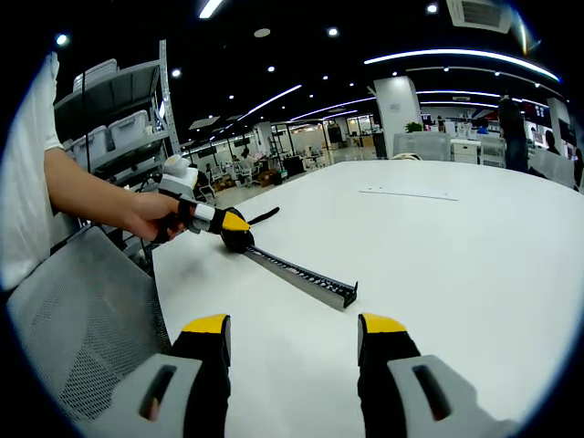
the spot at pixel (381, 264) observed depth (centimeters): 24.6
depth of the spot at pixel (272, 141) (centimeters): 564.8
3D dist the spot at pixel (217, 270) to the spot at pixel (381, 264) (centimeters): 28.0
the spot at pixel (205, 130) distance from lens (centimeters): 518.7
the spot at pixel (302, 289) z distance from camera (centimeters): 24.0
